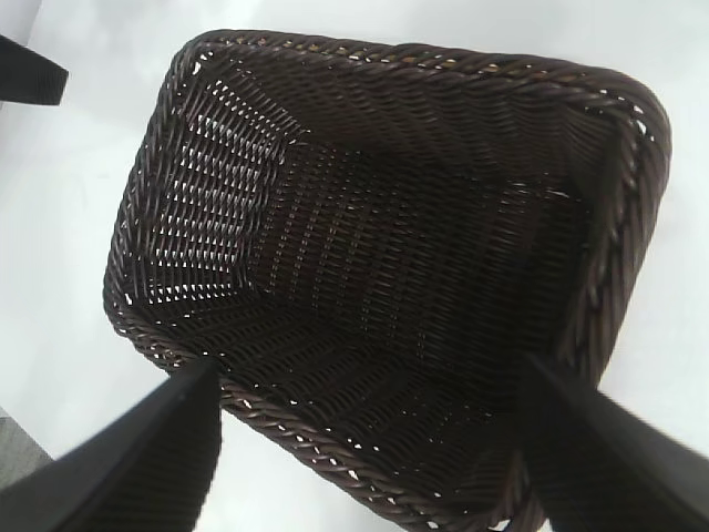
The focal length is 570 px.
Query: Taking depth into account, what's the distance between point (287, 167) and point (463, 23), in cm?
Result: 15.7
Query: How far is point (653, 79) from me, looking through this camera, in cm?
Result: 31.7
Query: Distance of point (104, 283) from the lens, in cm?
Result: 35.7
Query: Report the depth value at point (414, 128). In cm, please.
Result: 31.5
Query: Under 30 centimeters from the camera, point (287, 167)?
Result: no
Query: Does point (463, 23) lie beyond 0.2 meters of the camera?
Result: yes
